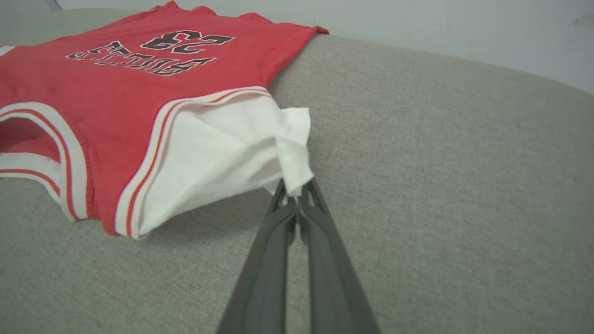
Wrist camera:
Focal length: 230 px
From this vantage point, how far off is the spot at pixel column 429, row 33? The spot at pixel column 429, row 33 sits about 44.0 cm away.
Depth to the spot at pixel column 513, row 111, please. About 22.5 cm from the camera.
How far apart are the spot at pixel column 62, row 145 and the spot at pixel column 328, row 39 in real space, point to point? About 31.3 cm, straight-line.
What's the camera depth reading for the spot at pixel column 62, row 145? That's 16.4 cm.
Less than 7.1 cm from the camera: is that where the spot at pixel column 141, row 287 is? nope
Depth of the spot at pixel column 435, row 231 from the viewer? The spot at pixel column 435, row 231 sits about 15.2 cm away.
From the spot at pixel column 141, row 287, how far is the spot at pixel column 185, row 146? roughly 9.1 cm
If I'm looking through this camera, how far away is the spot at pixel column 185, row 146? 13.6 cm.
